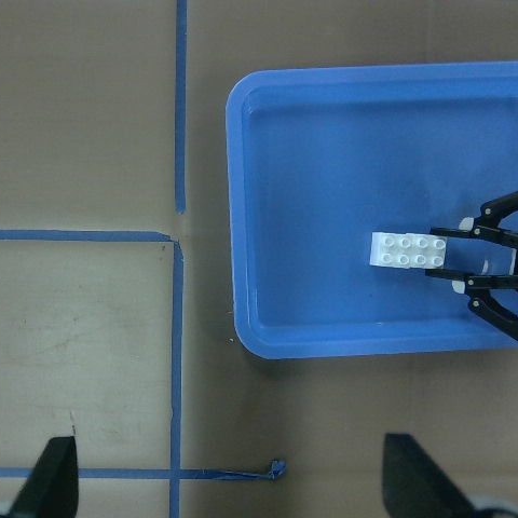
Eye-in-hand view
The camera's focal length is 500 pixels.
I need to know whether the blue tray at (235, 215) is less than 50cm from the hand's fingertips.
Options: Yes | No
Yes

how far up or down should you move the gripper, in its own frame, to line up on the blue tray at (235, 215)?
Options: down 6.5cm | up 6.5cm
up 6.5cm

